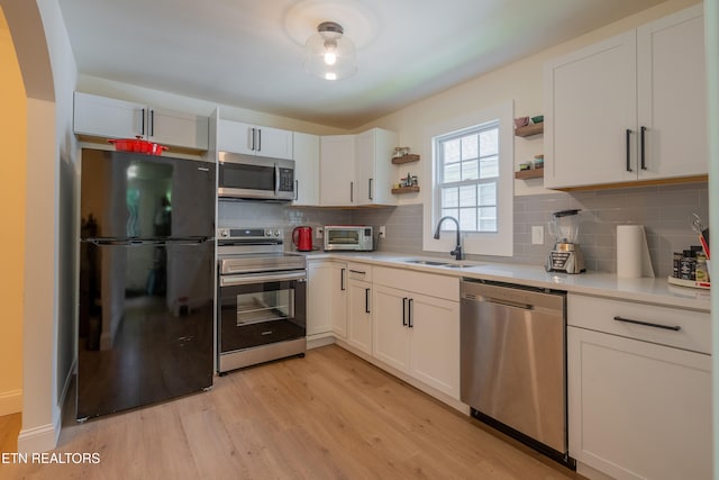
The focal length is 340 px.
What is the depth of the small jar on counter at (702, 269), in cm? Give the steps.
Edge pixels: (700, 252), (702, 282)
Actual size ~ 13.4 cm
Size in the image = sqrt((702 - 700)**2 + (282 - 252)**2) = 30 px
Distance = focal length * actual size / size in the image = 340 * 13.4 / 30 = 151.9 cm
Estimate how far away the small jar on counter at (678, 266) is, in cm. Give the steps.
Edge pixels: (677, 252), (677, 278)
Actual size ~ 12.4 cm
Size in the image = 278 - 252 = 26 px
Distance = focal length * actual size / size in the image = 340 * 12.4 / 26 = 162.2 cm
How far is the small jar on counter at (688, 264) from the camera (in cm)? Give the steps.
Edge pixels: (689, 249), (687, 279)
Actual size ~ 14.2 cm
Size in the image = sqrt((689 - 687)**2 + (279 - 249)**2) = 30 px
Distance = focal length * actual size / size in the image = 340 * 14.2 / 30 = 160.9 cm
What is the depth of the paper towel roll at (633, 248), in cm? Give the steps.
Edge pixels: (635, 224), (635, 278)
Actual size ~ 29.4 cm
Size in the image = 278 - 224 = 54 px
Distance = focal length * actual size / size in the image = 340 * 29.4 / 54 = 185.1 cm
